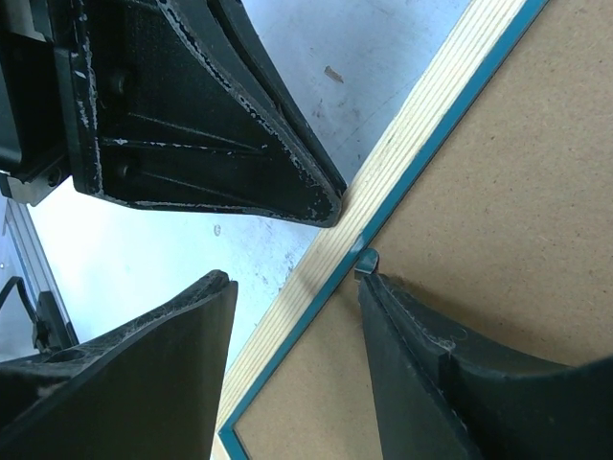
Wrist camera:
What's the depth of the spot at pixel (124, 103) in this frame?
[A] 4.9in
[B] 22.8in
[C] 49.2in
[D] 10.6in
[A]
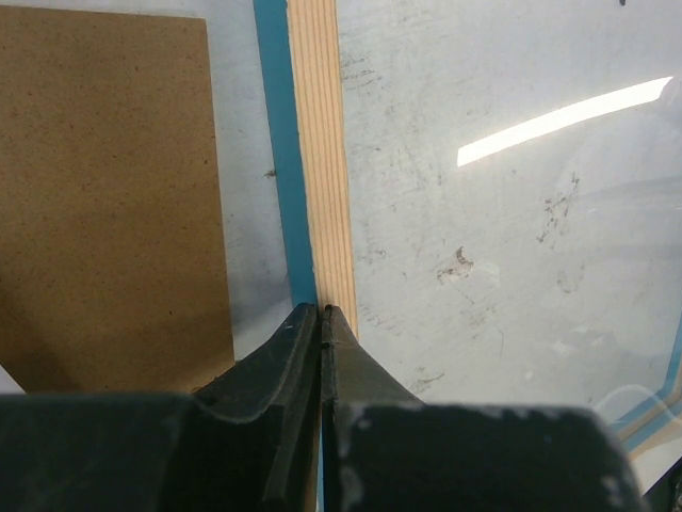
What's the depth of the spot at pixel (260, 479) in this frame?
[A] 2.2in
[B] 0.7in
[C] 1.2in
[A]
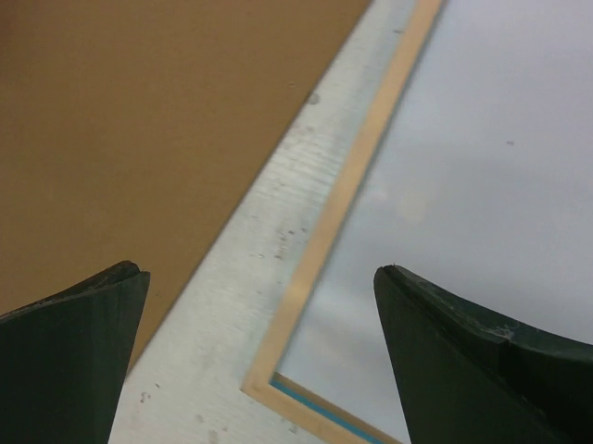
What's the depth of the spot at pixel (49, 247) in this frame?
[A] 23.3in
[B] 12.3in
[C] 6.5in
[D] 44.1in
[B]
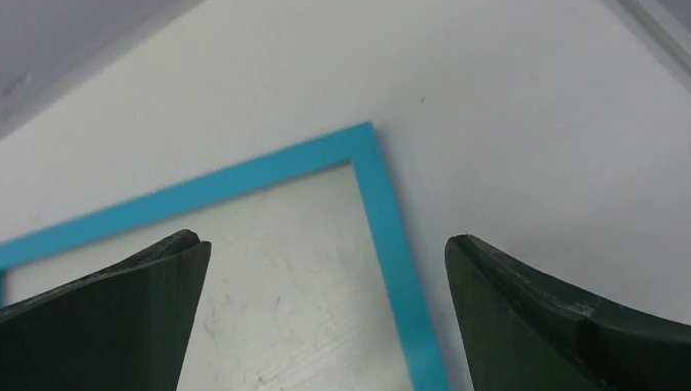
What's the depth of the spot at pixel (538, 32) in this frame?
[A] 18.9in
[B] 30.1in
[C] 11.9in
[C]
